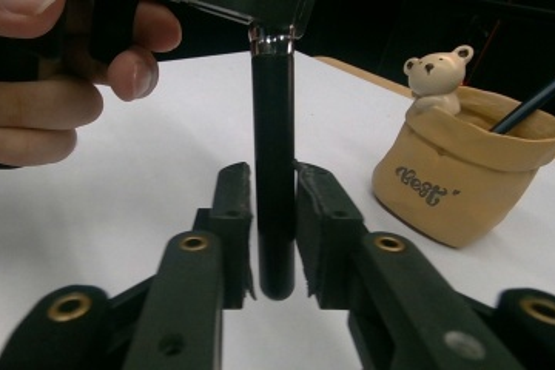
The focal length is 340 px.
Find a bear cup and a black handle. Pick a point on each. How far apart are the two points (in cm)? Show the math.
Bear cup: at (460, 185), depth ≈ 18.4 cm
Black handle: at (273, 154), depth ≈ 8.6 cm
Offset across the image ≈ 11.2 cm
Depth offset = 18.4 − 8.6 = 9.8 cm
Straight-line distance = √(offset across the image² + depth offset²) = √(11.2² + 9.8²) = 14.9 cm
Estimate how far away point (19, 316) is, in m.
0.148
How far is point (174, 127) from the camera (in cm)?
30.4
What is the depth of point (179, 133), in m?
0.295
